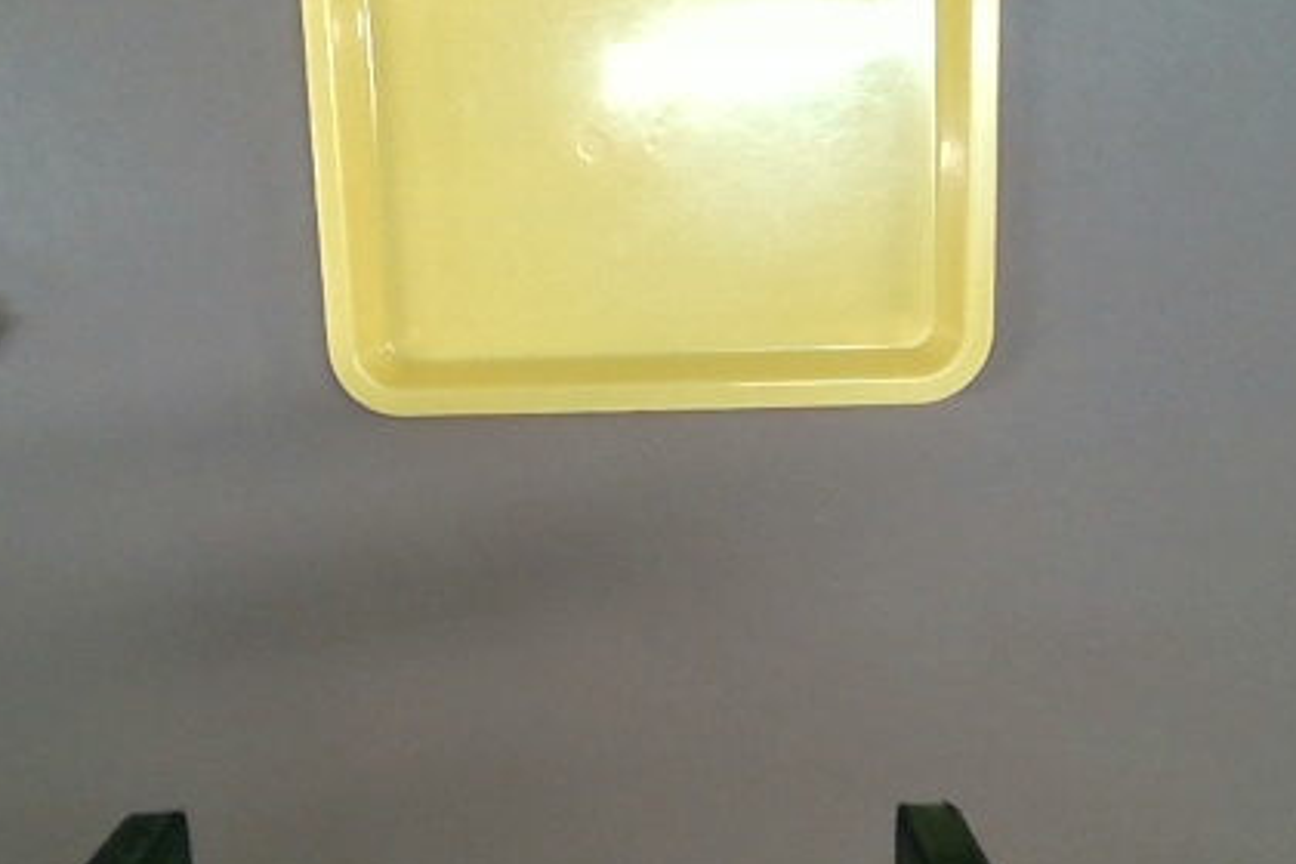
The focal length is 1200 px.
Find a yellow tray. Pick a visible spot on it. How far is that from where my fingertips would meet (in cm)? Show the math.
Where the fingertips would meet: pixel (545, 828), depth ≈ 16.4 cm
Yellow tray: pixel (655, 112), depth ≈ 60.2 cm
Forward = object depth − fingertip depth = 60.2 − 16.4 = 43.8 cm
Right of the fingertips ≈ 2.7 cm
Down from the fingertips ≈ -20.1 cm
Straight-line distance = √(forward² + right² + down²) = √(43.8² + 2.7² + (-20.1)²) = 48.3 cm
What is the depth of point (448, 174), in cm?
61.3
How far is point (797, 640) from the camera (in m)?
0.65
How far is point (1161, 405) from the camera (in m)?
0.61
